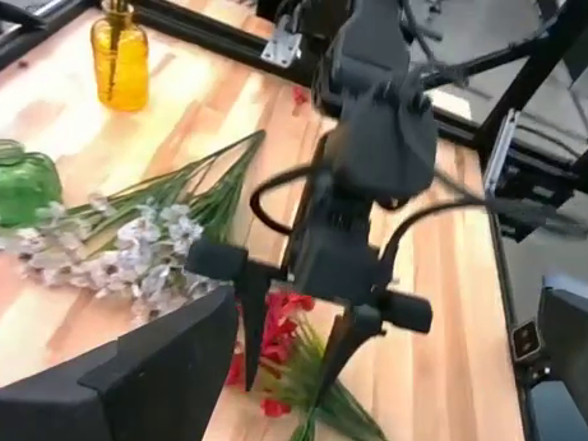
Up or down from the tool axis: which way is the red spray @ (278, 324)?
Down.

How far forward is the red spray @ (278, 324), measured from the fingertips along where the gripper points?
263 mm forward.

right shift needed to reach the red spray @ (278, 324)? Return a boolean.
false

